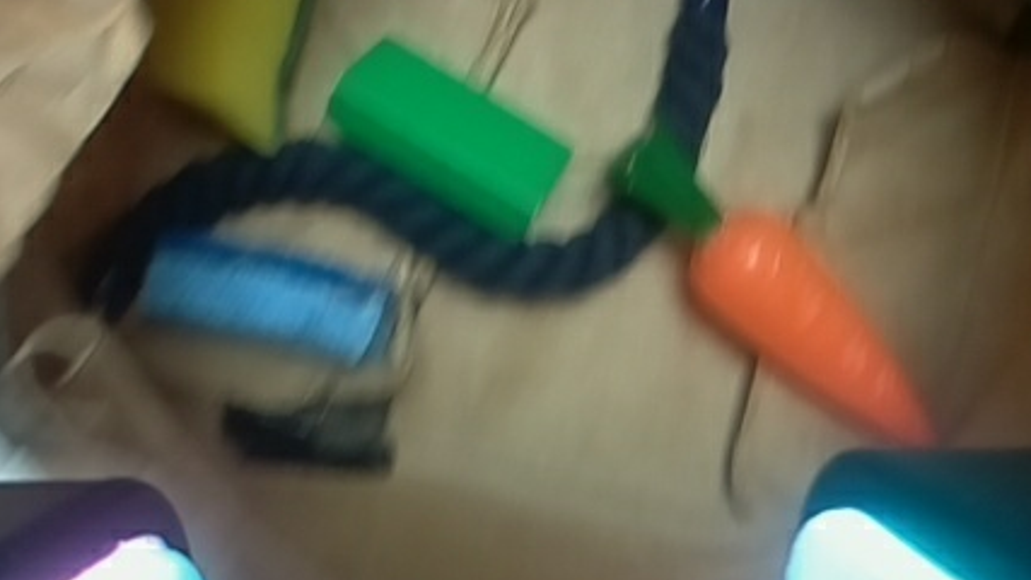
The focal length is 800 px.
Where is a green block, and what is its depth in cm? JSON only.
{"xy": [414, 117], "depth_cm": 20.3}
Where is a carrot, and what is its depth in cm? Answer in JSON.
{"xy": [764, 286], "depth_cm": 20.1}
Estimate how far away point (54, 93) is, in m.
0.13
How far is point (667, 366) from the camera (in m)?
0.23
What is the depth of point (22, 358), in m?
0.11
